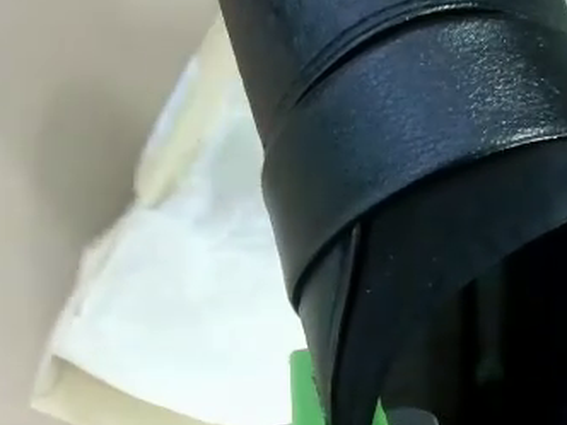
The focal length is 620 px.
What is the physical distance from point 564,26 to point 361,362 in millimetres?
72

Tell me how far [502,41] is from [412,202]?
0.097ft

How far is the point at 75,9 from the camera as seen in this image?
35.2cm

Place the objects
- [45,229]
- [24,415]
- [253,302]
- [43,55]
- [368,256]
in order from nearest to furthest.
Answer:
[368,256] → [253,302] → [43,55] → [45,229] → [24,415]

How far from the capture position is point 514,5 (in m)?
0.097

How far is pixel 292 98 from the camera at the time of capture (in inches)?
4.06

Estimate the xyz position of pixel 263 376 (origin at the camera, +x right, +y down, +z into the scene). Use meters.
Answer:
(-0.012, 0.105, 0.387)

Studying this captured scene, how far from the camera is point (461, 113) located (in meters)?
0.087

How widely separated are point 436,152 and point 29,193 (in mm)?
358

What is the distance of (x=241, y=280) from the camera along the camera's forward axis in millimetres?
300

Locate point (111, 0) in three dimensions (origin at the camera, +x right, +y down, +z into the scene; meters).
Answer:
(-0.103, -0.130, 0.354)

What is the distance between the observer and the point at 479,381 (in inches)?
5.40

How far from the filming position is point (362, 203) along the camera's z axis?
89mm

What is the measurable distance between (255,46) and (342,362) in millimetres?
57

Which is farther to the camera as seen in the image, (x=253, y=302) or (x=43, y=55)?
(x=43, y=55)

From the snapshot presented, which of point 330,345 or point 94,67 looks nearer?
point 330,345

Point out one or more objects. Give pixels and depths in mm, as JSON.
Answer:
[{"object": "black glossy leather shoe", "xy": [419, 130], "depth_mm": 88}]

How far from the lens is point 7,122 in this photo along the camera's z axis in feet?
1.214
